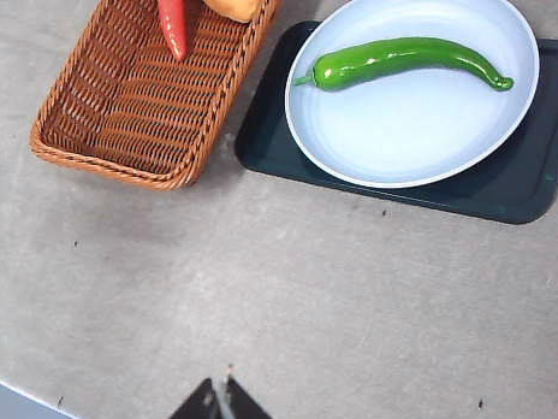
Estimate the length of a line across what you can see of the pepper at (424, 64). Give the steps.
Real size ≈ 14.2 cm
Endpoints: (314, 64), (491, 64)
Size in the image = 491 - 314 = 177 px
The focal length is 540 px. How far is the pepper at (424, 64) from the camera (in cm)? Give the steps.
Depth = focal length * real size / size in the image = 540 * 14.2 / 177 = 43.3 cm
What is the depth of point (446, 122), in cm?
45.1
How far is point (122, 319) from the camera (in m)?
0.50
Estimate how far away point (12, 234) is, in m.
0.58
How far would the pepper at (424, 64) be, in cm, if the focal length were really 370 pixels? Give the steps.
Depth = focal length * real size / size in the image = 370 * 14.2 / 177 = 29.7 cm
